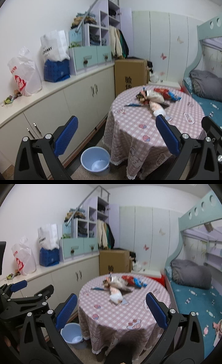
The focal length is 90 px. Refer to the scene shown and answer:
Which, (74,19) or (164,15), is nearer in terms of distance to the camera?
(74,19)

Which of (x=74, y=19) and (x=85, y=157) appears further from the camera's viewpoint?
(x=74, y=19)

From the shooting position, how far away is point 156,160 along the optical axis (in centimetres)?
30.6

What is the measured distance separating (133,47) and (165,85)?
3.184ft

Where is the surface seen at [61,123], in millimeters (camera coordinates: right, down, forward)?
(-427, 279, 694)

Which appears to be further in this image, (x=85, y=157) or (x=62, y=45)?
(x=62, y=45)

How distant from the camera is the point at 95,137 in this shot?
3.667ft

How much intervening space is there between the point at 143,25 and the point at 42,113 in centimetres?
205.5

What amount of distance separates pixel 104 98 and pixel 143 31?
1480mm

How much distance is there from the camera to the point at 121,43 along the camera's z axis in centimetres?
144.4

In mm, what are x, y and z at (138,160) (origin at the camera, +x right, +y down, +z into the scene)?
(110, 295, 304)

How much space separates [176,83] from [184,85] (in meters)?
0.18

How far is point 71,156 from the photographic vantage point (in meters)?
0.80

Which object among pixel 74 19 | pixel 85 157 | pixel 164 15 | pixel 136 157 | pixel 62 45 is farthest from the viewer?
pixel 164 15

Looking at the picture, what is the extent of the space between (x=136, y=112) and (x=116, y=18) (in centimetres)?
195.4

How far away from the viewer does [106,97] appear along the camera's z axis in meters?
1.35

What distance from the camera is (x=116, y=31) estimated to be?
1373mm

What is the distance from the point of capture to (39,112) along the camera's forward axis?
0.50 metres

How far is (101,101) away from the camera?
123.6 centimetres

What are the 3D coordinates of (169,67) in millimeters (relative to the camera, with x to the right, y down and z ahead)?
(1152, -452, 1578)

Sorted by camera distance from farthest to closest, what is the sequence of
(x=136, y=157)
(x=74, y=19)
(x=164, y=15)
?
1. (x=164, y=15)
2. (x=74, y=19)
3. (x=136, y=157)

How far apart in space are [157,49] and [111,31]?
0.95m

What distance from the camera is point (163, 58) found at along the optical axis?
1.58 metres
